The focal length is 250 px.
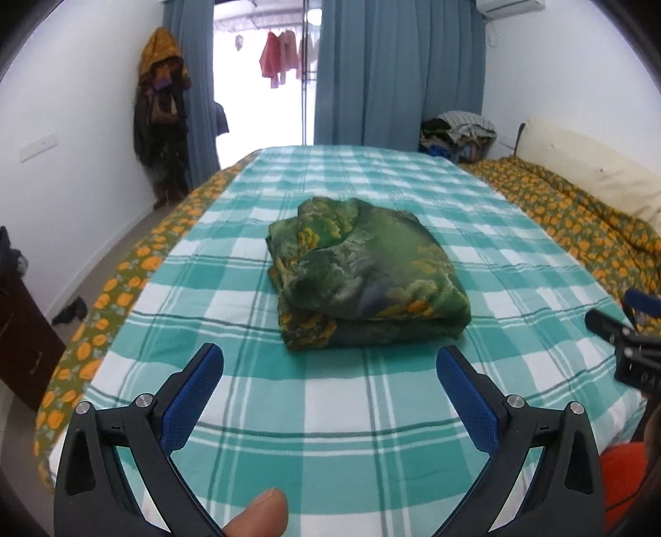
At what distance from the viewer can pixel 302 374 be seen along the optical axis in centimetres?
28.5

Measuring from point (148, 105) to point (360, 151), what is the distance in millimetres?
1679

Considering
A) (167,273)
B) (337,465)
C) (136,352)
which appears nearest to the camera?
(337,465)

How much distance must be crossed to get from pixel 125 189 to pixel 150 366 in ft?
6.927

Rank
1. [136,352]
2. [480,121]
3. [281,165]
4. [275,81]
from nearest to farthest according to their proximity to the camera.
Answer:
1. [136,352]
2. [281,165]
3. [480,121]
4. [275,81]

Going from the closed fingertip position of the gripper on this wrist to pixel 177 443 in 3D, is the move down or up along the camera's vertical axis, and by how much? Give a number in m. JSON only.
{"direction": "down", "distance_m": 0.020}

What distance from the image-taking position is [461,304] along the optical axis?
0.919ft

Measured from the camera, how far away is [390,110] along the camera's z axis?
181.7 cm

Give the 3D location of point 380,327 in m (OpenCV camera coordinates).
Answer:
(0.059, 0.062, 0.295)

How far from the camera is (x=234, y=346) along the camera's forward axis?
1.026 ft

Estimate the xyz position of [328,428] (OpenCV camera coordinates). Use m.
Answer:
(-0.002, 0.159, 0.232)

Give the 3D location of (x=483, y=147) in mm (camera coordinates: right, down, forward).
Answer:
(1441, -1211, 1870)

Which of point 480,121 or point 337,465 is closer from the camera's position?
point 337,465

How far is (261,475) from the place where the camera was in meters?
0.185

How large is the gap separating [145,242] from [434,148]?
227.1cm

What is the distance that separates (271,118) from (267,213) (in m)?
2.342

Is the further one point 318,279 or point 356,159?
point 356,159

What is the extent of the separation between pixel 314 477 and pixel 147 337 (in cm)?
31.1

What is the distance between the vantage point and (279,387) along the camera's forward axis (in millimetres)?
268

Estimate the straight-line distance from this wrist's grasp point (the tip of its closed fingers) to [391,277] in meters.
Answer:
0.163

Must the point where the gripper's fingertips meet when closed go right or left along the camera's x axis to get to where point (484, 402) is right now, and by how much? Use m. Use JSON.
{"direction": "right", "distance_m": 0.051}

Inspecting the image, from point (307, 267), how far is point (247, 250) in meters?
0.291

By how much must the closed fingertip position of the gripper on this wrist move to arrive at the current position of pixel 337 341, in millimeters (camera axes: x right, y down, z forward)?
(9, 46, 175)

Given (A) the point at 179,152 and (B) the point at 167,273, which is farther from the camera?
(A) the point at 179,152

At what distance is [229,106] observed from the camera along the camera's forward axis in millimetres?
2286

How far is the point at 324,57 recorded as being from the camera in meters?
1.561

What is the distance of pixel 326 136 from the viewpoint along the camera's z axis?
2000mm
